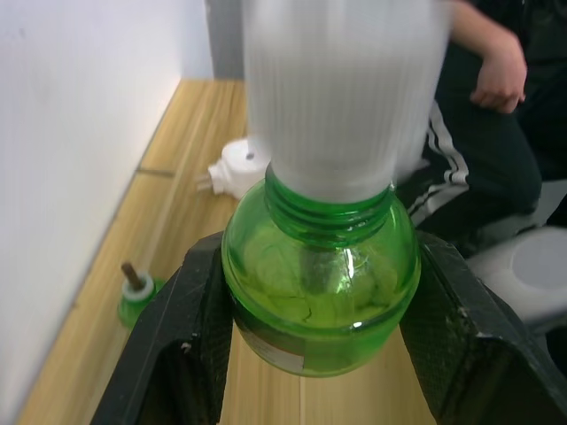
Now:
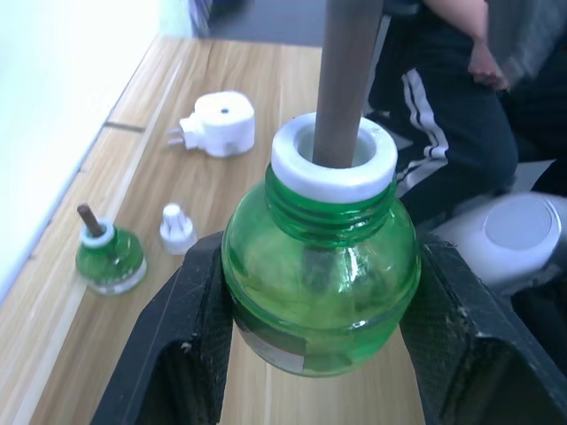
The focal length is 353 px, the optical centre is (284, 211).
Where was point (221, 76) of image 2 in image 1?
[245, 119]
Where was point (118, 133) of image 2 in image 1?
[149, 179]
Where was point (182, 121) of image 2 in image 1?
[210, 168]
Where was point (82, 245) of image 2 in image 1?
[124, 299]
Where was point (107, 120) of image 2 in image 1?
[139, 167]
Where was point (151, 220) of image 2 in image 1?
hidden
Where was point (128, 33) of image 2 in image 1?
[157, 82]
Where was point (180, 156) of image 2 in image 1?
[208, 201]
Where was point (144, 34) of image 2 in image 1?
[171, 80]
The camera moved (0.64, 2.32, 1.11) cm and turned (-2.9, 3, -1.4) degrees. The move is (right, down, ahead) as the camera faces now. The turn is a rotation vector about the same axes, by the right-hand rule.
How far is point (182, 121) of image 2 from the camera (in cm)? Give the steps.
Match in image 1: (210, 168)
Lens distortion: small
Without the rotation = (210, 168) rotated by (2.9, -3, 1.4) degrees = (191, 147)
Shift in y = 147 - 121 = 26 px
Pixels from centre = 147 - 211 = -64 px
Depth = (focal length * move down - pixels from centre * move ahead) / shift = (353 * 2.32 - (-64) * 1.11) / 26 = (818.96 - (-71.04)) / 26 = 890 / 26 = 34.2 cm
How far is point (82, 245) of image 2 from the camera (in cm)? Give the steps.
Match in image 1: (124, 299)
Lens distortion: small
Without the rotation = (124, 299) rotated by (2.9, -3, 1.4) degrees = (101, 278)
Shift in y = 278 - 245 = 33 px
Pixels from centre = 278 - 211 = 67 px
Depth = (focal length * move down - pixels from centre * move ahead) / shift = (353 * 2.32 - 67 * 1.11) / 33 = (818.96 - 74.37) / 33 = 744.59 / 33 = 22.6 cm
